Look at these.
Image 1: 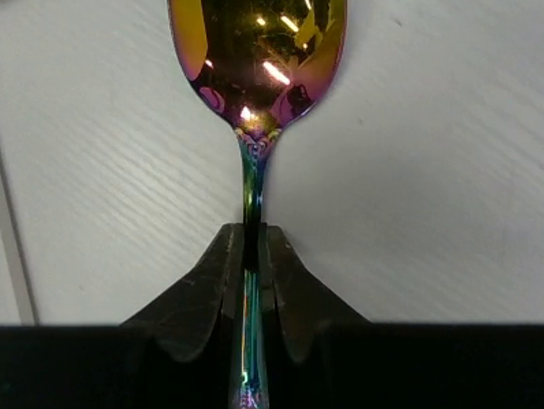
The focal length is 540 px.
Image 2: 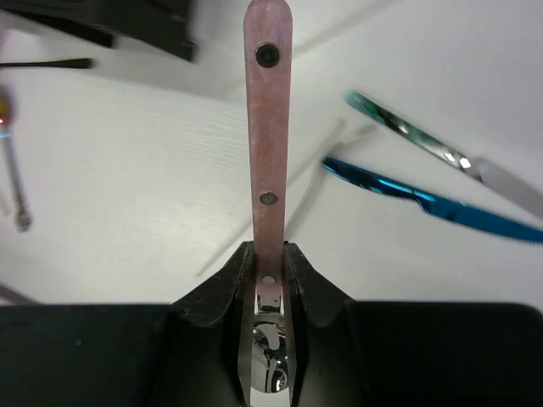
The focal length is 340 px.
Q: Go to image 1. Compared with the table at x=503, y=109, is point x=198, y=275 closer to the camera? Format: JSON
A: {"estimate": true}
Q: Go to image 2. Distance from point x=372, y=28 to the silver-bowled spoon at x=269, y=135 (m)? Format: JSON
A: {"estimate_m": 0.230}
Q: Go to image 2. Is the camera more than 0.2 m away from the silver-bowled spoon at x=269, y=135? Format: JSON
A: {"estimate": false}
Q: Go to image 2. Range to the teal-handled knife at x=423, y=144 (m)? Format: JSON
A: {"estimate_m": 0.280}
